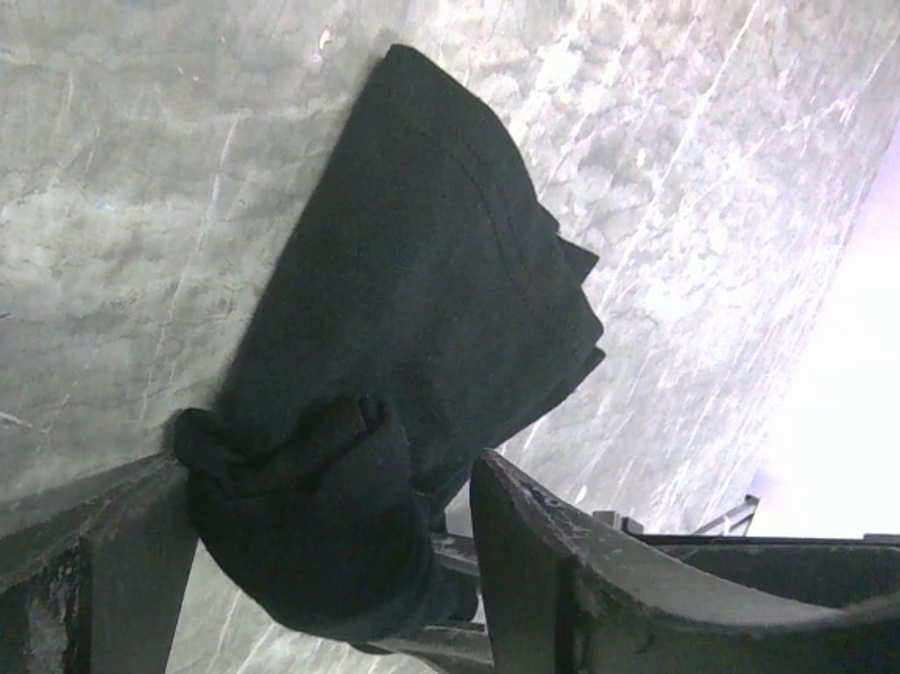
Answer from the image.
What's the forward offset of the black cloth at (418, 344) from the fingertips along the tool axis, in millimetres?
35mm
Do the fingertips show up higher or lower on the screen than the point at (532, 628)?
higher
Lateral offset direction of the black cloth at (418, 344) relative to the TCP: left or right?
right
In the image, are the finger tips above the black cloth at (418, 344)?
no
